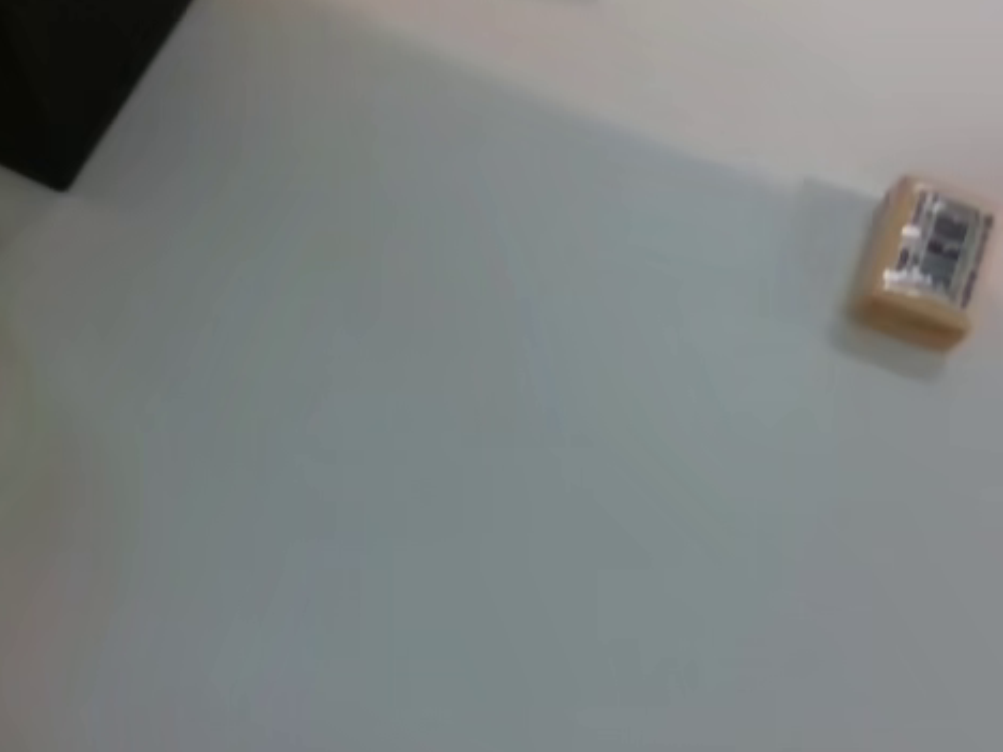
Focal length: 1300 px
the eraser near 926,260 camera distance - 27.8 centimetres.
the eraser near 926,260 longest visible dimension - 3.5 centimetres.
